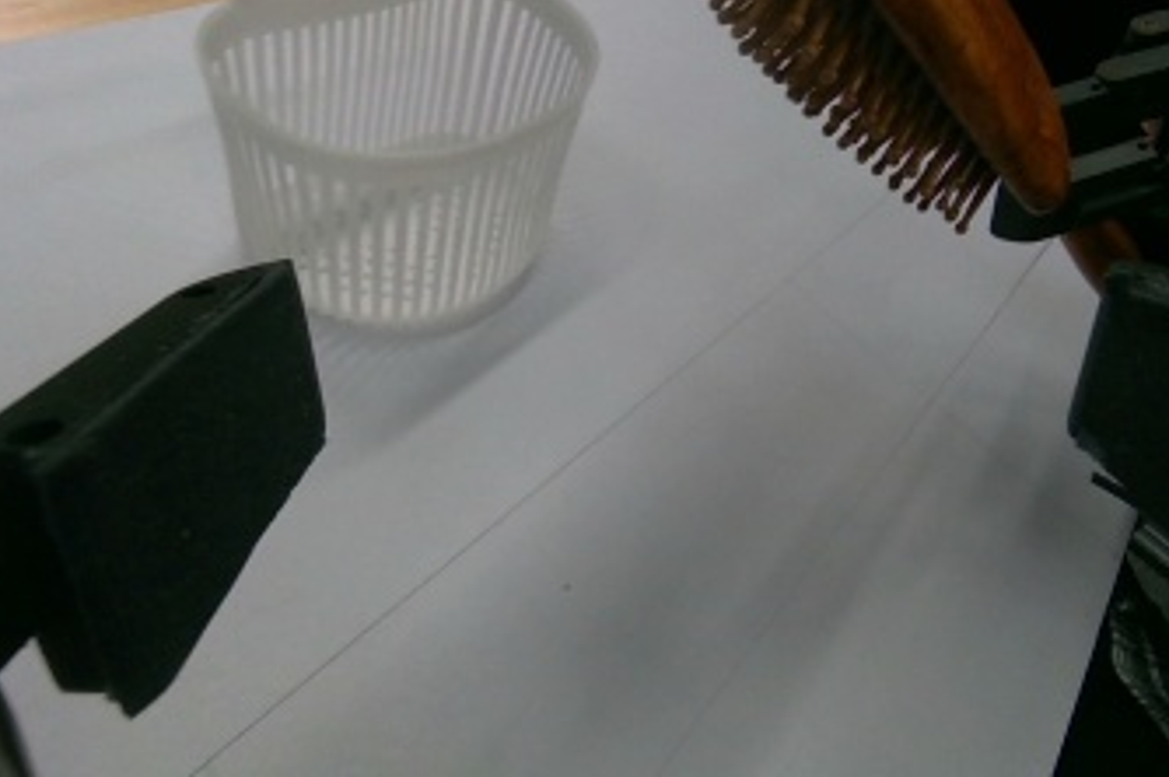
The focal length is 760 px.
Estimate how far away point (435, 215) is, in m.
0.259
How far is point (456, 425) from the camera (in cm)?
28.0
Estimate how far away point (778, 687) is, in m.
0.258
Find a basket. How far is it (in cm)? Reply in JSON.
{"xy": [397, 78], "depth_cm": 31.7}
